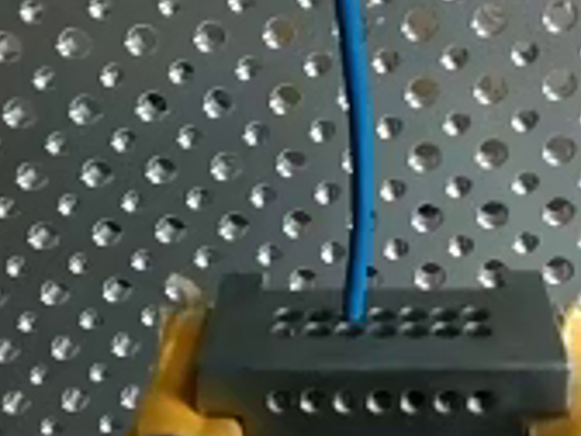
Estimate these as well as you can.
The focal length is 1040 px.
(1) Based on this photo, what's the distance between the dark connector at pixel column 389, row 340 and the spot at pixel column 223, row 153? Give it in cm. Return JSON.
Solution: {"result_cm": 20.1}
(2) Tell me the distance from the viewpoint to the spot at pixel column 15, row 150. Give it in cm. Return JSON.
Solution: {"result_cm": 32.2}
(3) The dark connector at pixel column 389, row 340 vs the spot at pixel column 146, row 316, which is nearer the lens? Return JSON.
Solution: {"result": "dark connector at pixel column 389, row 340"}
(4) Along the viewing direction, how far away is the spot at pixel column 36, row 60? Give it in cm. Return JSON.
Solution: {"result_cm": 31.0}
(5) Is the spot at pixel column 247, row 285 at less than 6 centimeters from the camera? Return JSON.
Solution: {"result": false}
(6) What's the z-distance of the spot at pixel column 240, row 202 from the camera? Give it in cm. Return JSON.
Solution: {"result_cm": 32.2}
